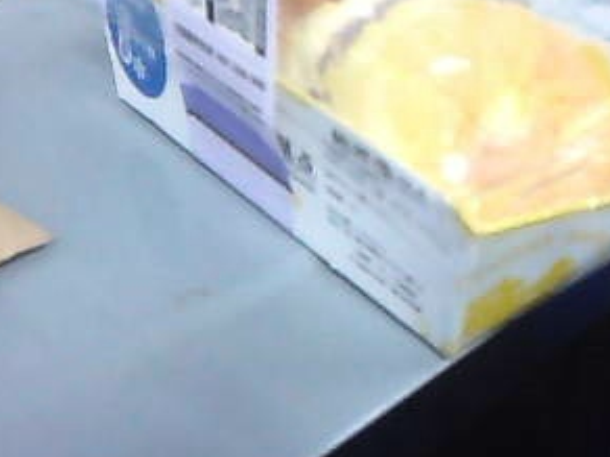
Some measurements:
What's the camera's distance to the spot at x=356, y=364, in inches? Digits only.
6.3
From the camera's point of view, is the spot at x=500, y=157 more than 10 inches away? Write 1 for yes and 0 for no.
0
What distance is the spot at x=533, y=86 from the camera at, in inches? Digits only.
6.2
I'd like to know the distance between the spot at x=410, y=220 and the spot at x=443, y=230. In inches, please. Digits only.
0.3
